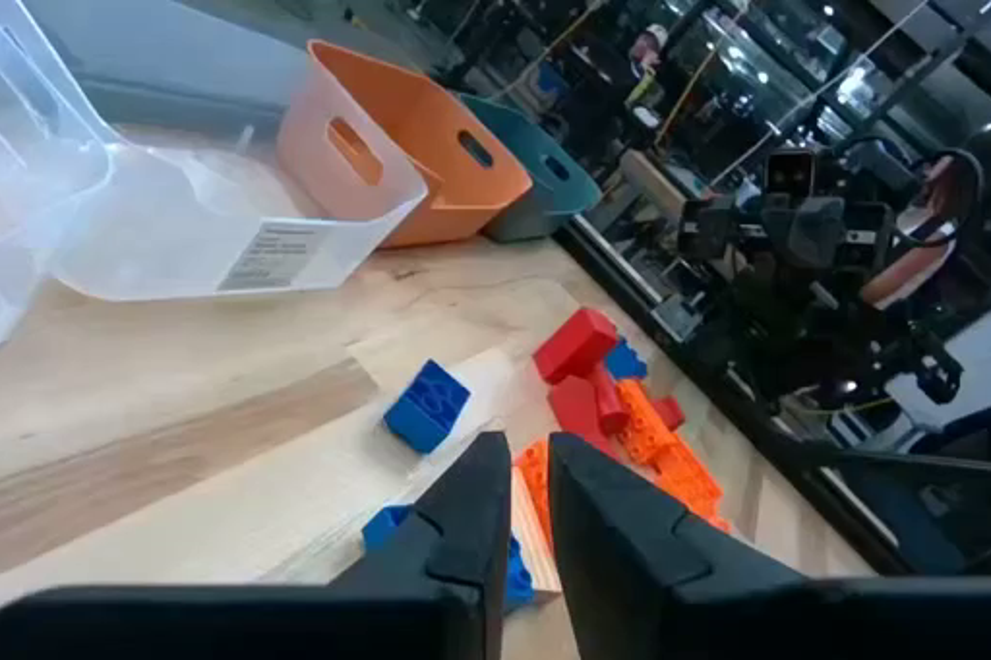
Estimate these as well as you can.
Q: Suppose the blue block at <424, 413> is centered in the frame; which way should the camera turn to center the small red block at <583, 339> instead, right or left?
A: Right
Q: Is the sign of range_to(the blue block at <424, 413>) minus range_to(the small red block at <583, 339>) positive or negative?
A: Negative
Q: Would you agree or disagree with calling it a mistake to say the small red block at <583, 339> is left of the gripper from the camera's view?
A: Agree
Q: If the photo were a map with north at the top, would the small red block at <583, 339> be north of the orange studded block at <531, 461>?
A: Yes
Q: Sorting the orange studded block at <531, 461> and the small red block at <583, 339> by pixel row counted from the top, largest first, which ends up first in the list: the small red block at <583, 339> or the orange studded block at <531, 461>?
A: The orange studded block
